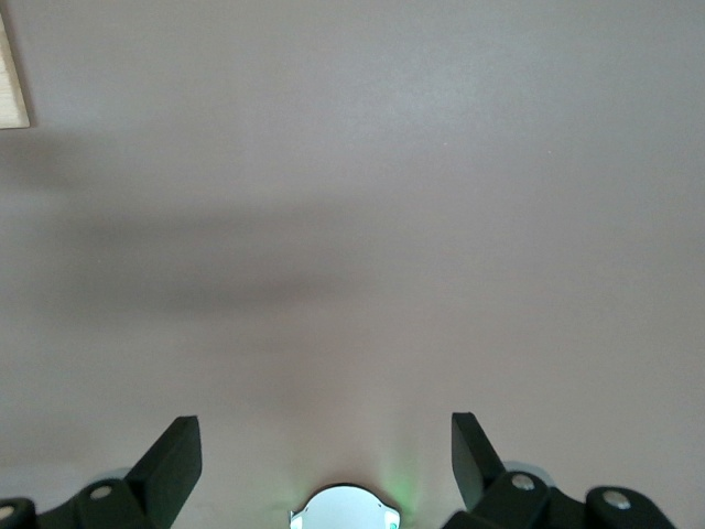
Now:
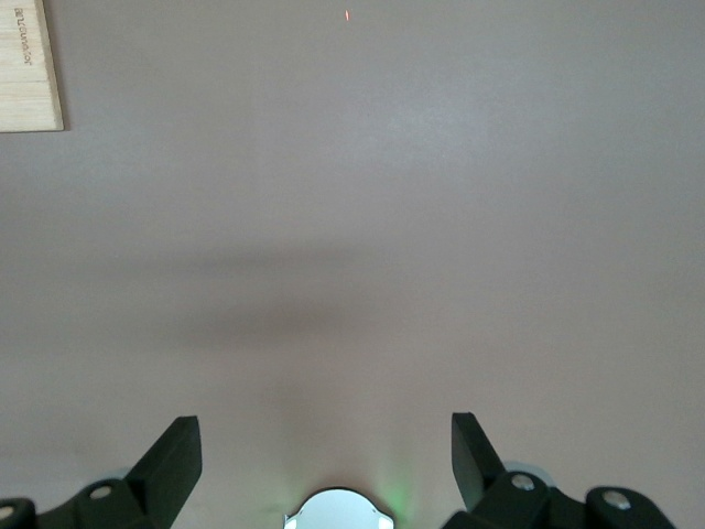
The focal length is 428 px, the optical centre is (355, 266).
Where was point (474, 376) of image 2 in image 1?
[478, 369]
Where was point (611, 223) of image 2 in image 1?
[621, 209]
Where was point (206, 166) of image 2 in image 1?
[189, 162]
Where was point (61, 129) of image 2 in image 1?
[26, 126]
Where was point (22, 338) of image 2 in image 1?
[6, 348]
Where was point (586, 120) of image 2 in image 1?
[597, 101]
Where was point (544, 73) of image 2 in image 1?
[552, 50]
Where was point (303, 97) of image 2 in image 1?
[291, 83]
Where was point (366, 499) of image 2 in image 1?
[371, 494]
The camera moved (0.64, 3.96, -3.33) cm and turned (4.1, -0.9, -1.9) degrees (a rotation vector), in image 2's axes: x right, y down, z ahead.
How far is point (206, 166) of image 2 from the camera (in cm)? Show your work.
Match in image 1: (189, 162)
Lens distortion: small
Without the rotation = (189, 162) rotated by (-4.1, 0.9, 1.9) degrees = (202, 189)
Shift in y = 189 − 166 = 23 px
Pixels from centre = 189 − 266 = -77 px
Depth = (focal length × move down − pixels from centre × move ahead) / shift = (428 × 3.96 − (-77) × (-3.33)) / 23 = (1694.88 − 256.41) / 23 = 1438.47 / 23 = 62.5 cm
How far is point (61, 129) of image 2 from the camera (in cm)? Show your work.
Match in image 1: (26, 126)
Lens distortion: small
Without the rotation = (26, 126) rotated by (-4.1, 0.9, 1.9) degrees = (47, 150)
Shift in y = 150 − 129 = 21 px
Pixels from centre = 150 − 266 = -116 px
Depth = (focal length × move down − pixels from centre × move ahead) / shift = (428 × 3.96 − (-116) × (-3.33)) / 21 = (1694.88 − 386.28) / 21 = 1308.6 / 21 = 62.3 cm
